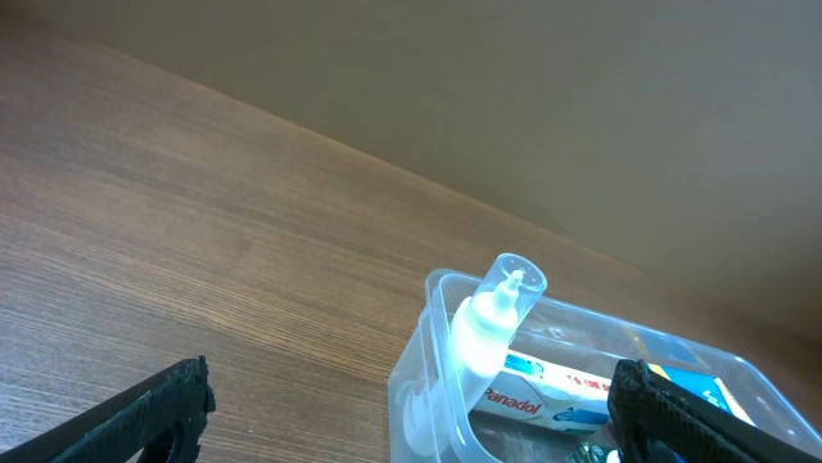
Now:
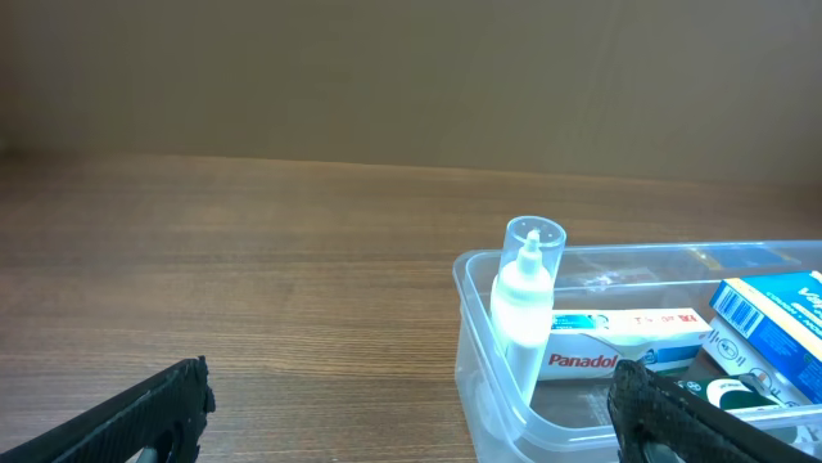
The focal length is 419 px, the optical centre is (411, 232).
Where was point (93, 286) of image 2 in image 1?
[31, 173]
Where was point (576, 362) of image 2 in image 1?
[503, 400]
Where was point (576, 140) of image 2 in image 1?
[550, 196]
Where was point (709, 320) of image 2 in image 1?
hidden
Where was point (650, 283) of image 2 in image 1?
[585, 348]
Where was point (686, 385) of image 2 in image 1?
[592, 448]
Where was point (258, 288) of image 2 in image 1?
[214, 235]
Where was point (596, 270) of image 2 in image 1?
[540, 321]
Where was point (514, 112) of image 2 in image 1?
[506, 150]
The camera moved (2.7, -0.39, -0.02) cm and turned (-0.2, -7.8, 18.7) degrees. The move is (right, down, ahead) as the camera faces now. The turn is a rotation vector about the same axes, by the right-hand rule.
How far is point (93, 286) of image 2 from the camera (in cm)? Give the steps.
In image 1: (31, 173)
Lens distortion: small
With the camera's turn undone = (31, 173) rotated by (0.2, 7.8, -18.7) degrees = (124, 281)
Shift in x = 124 - 93 = 31 px
Pixels from centre = 124 - 411 = -287 px
Depth = (focal length · move right - pixels from centre · move ahead) / shift = (419 · 2.7 - (-287) · (-0.02)) / 31 = (1131.3 - 5.74) / 31 = 1125.56 / 31 = 36.3 cm
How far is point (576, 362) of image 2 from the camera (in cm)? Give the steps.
In image 1: (503, 400)
Lens distortion: small
With the camera's turn undone = (503, 400) rotated by (0.2, 7.8, -18.7) degrees = (616, 357)
Shift in x = 616 - 576 = 40 px
Pixels from centre = 616 - 411 = 205 px
Depth = (focal length · move right - pixels from centre · move ahead) / shift = (419 · 2.7 - 205 · (-0.02)) / 40 = (1131.3 - (-4.1)) / 40 = 1135.4 / 40 = 28.4 cm
